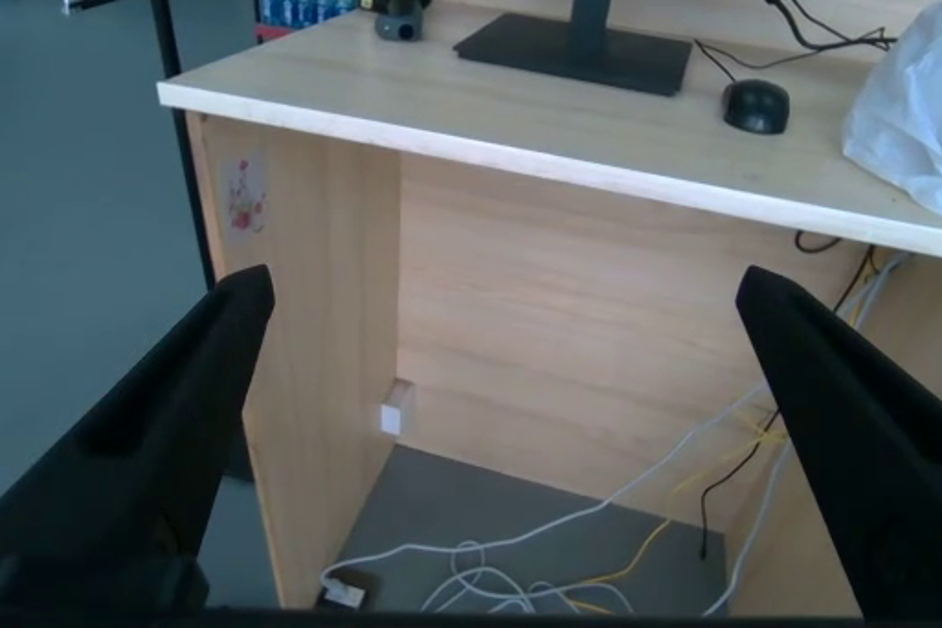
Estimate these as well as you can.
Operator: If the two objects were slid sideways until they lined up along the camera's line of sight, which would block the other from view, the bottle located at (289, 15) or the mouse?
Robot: The mouse
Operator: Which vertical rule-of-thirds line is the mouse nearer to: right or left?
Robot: Right
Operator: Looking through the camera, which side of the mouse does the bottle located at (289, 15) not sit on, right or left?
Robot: Right
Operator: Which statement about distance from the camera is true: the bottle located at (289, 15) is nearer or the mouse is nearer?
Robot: The mouse is nearer
